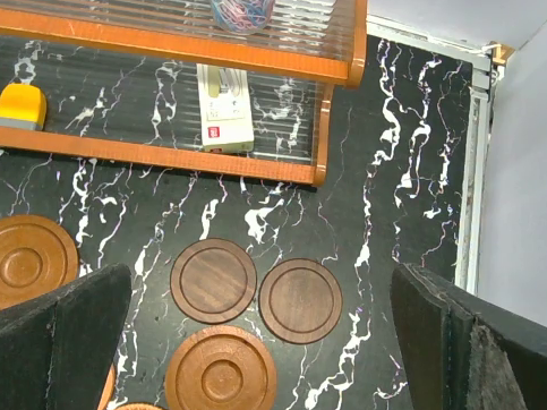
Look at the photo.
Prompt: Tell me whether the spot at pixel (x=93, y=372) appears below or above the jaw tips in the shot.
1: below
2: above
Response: 1

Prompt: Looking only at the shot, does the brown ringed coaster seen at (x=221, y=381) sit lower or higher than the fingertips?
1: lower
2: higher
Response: 1

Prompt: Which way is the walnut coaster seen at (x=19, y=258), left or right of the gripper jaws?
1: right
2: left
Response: 2

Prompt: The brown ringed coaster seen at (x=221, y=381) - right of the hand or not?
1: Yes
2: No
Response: 2

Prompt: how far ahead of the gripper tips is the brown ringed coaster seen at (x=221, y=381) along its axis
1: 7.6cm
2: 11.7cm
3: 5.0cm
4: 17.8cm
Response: 1

